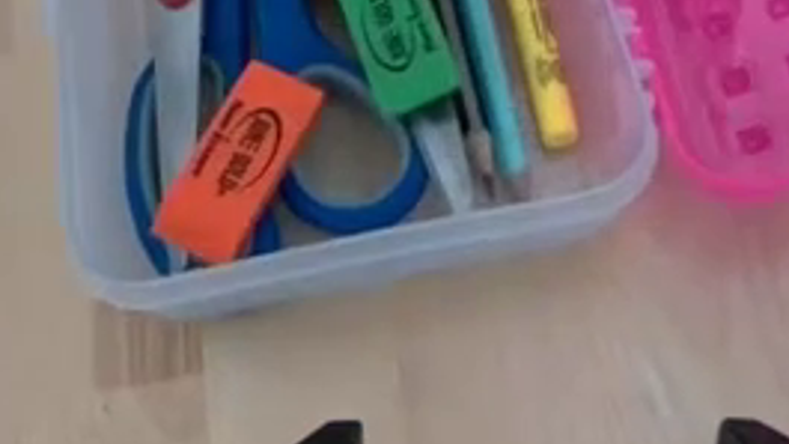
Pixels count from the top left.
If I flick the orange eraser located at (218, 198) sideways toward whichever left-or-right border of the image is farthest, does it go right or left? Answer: right
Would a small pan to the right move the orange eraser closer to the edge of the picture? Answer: yes
